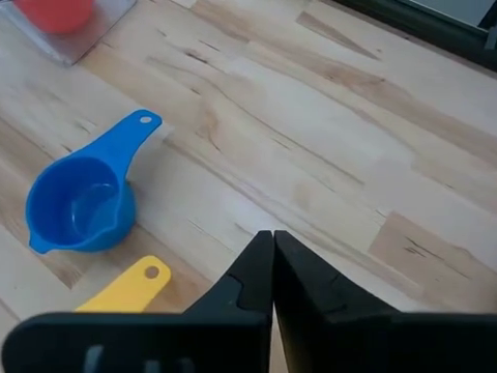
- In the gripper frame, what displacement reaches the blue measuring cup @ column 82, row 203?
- Left: 16.1 cm, then down: 7.0 cm, then forward: 19.6 cm
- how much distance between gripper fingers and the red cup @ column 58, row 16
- Around 38.7 cm
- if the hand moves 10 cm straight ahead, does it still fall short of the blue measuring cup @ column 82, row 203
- Yep
